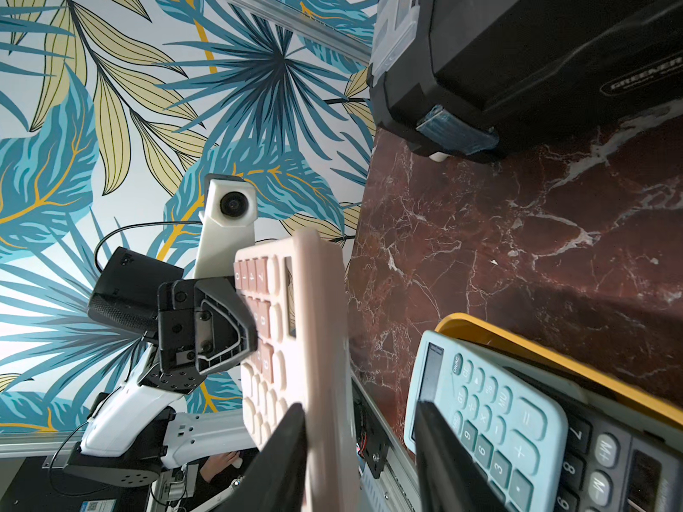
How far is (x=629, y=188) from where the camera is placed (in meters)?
0.222

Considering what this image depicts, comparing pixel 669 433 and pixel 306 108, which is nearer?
pixel 669 433

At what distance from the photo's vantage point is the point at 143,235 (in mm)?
690

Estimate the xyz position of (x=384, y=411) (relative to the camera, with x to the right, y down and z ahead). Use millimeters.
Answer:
(80, 261, 520)

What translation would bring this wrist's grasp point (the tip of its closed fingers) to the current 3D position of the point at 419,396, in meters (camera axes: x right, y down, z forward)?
(0.075, 0.087, 0.200)

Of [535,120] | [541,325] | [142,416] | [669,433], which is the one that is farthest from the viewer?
[142,416]

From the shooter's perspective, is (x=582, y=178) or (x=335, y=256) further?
(x=582, y=178)

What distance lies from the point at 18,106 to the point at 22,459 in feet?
2.499

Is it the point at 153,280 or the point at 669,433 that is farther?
the point at 153,280

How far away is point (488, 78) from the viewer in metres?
0.208

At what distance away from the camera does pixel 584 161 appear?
0.257m

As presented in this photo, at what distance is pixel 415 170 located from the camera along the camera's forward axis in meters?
0.537

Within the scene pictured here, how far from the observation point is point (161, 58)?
647 mm

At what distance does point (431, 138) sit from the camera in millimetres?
298

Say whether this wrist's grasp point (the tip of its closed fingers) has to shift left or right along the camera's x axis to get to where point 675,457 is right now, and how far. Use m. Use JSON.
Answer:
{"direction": "right", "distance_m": 0.165}

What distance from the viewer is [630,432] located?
6.10 inches

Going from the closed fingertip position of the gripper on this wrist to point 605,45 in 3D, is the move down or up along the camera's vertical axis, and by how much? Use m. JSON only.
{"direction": "up", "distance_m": 0.164}

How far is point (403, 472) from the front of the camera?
0.441 meters

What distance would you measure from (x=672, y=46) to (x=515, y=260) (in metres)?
0.198

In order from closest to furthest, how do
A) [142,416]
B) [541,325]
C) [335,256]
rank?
[335,256] < [541,325] < [142,416]

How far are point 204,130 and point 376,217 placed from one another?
446 millimetres

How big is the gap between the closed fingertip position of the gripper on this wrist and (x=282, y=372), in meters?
0.048

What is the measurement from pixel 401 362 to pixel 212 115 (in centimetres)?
65.9

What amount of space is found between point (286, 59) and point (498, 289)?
712 millimetres

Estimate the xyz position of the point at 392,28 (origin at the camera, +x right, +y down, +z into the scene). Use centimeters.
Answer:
(4.9, -20.0, 26.6)

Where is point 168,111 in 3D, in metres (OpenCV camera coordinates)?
(-0.383, -0.303, 0.666)

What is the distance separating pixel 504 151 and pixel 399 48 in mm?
163
